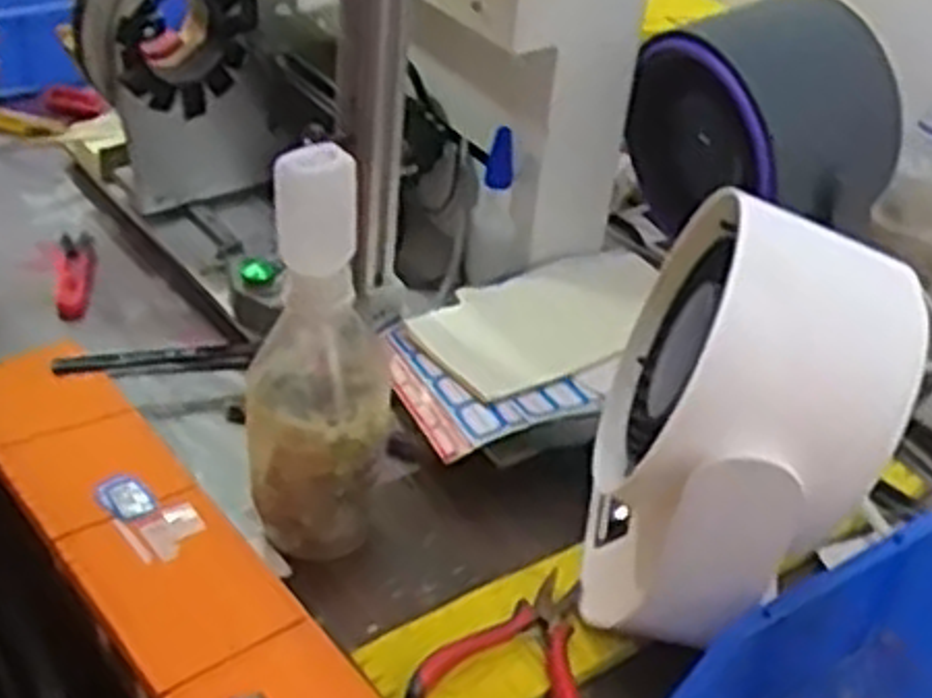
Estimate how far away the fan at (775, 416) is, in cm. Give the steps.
Endpoints: (833, 232), (655, 640)
Actual size: about 21.3 cm
Apparent size = sqrt((833 - 655)^2 + (640 - 232)^2) = 445 px
Focal length: about 1250 px
Depth = focal length * actual size / apparent size = 1250 * 21.3 / 445 = 59.8 cm
